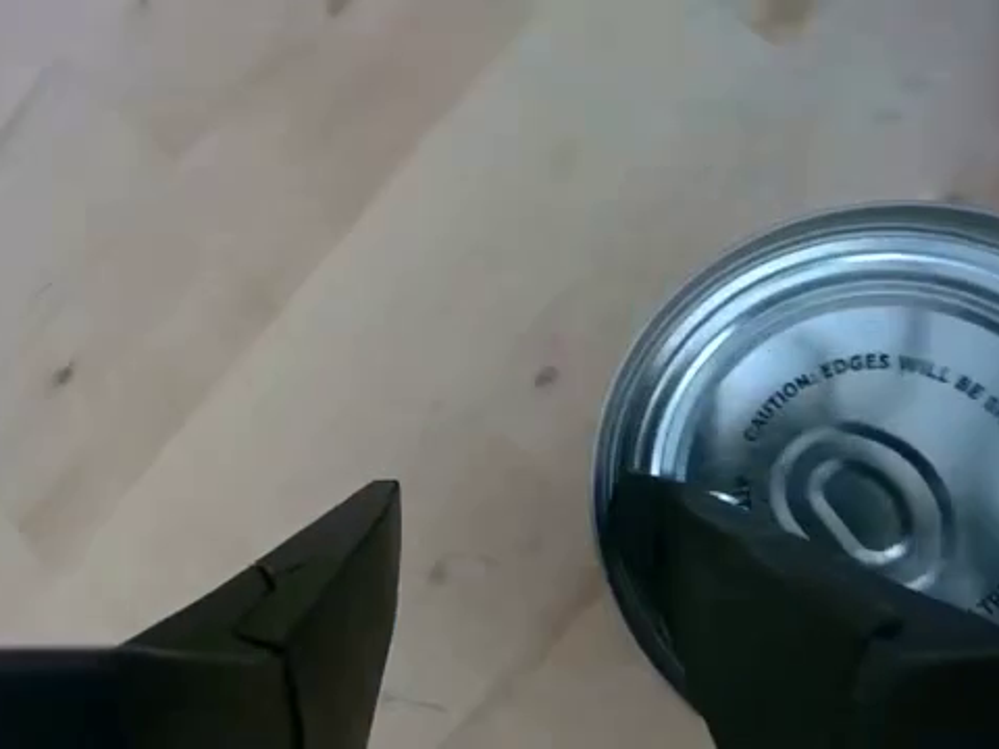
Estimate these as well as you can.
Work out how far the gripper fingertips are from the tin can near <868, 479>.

Roughly 5.8 centimeters

